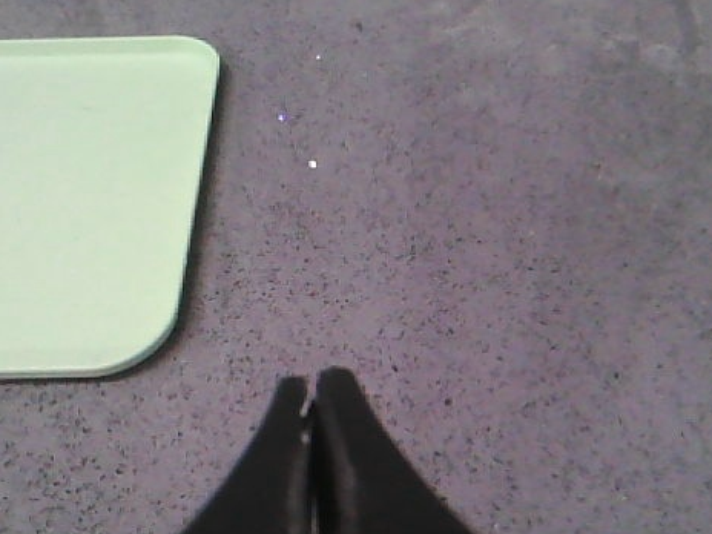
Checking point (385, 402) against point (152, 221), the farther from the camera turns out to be point (152, 221).
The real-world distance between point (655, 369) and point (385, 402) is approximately 11.7 cm.
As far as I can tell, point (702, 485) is 30.4 cm from the camera.
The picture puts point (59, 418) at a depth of 32.2 cm.
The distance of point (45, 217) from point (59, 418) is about 12.3 cm.
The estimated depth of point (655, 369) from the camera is 33.8 cm.
